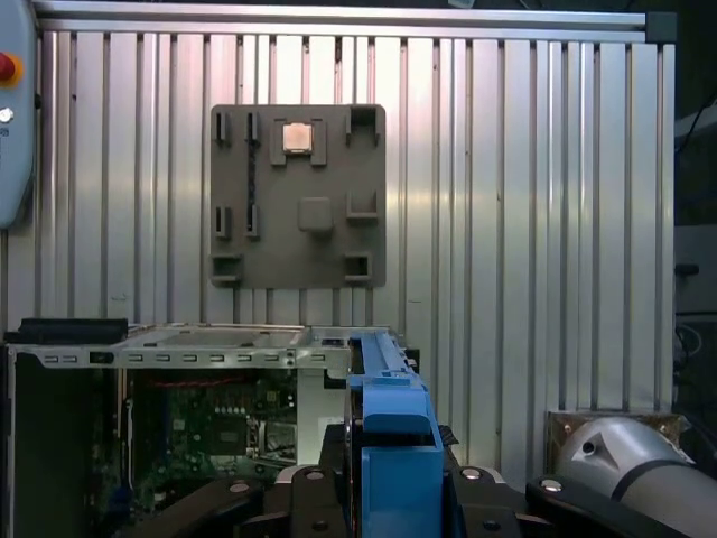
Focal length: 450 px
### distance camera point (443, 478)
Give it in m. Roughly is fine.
It's roughly 0.12 metres from the lens.

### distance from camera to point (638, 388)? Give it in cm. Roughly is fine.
Somewhere near 55 centimetres.

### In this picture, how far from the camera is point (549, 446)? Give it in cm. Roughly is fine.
Roughly 54 centimetres from the viewpoint.

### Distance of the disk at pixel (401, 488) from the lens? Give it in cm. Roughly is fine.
12 centimetres.

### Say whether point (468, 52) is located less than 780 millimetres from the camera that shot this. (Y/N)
Y

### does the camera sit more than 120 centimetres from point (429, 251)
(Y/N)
N

